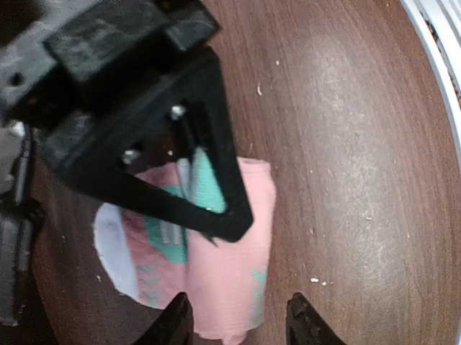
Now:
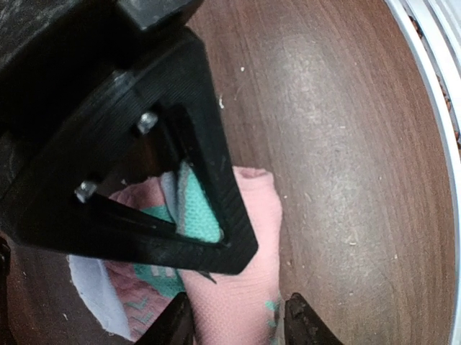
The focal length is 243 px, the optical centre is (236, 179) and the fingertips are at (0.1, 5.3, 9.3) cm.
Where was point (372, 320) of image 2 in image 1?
[385, 296]
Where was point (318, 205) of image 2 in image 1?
[339, 180]
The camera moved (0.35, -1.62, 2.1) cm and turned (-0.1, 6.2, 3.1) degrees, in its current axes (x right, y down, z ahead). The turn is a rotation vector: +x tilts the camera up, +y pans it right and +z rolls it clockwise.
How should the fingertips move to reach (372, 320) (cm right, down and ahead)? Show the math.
Same point in image 1: (385, 296)
Lens distortion: too large to triangulate
Estimated depth ~ 12.1 cm
Right of the camera ~ 8.7 cm
Down from the camera ~ 9.0 cm
From the fingertips = (right, down, depth) - fingertips = (8.7, 9.0, 12.1) - (0.1, 5.3, 9.3) = (8.6, 3.7, 2.8) cm
Is that point where the fingertips would close? no
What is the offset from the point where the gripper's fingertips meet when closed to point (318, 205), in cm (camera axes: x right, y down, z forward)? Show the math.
Same point in image 1: (339, 180)
Lens distortion: small
Without the rotation = (339, 180) rotated by (0.1, -6.2, -3.1) degrees = (309, 175)
Disparity in y = 175 - 205 = -30 px
Pixels from centre = 175 - 179 = -4 px
Depth = (focal length * move down - pixels from centre * move ahead) / disparity = (243 * (-1.62) - (-4) * 2.1) / (-30) = (-393.66 - (-8.4)) / (-30) = -385.26 / (-30) = 12.8 cm
Right of the camera = (x - centre x) * depth / focal length = (318 - 236) * 12.8 / 243 = 4.3 cm
Down from the camera = (y - centre y) * depth / focal length = (205 - 179) * 12.8 / 243 = 1.4 cm
From the fingertips = (right, down, depth) - fingertips = (4.3, 1.4, 12.8) - (0.1, 5.3, 9.3) = (4.2, -3.9, 3.5) cm
Is that point where the fingertips would close? no
